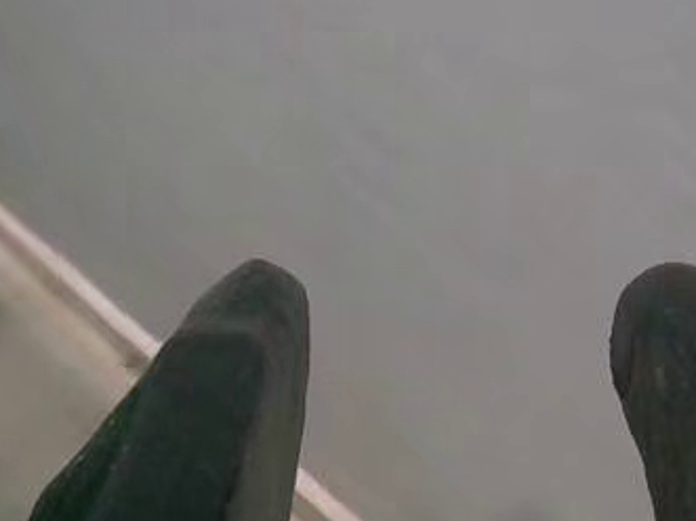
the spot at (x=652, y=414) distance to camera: 3in
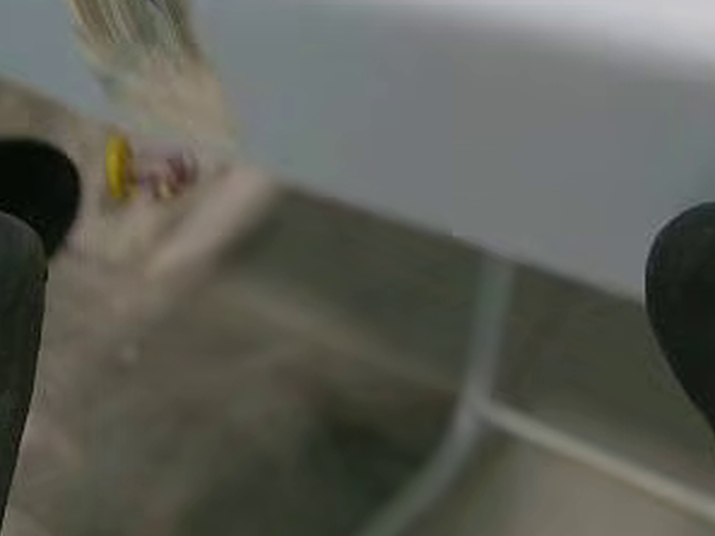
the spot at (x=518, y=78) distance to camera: 5in
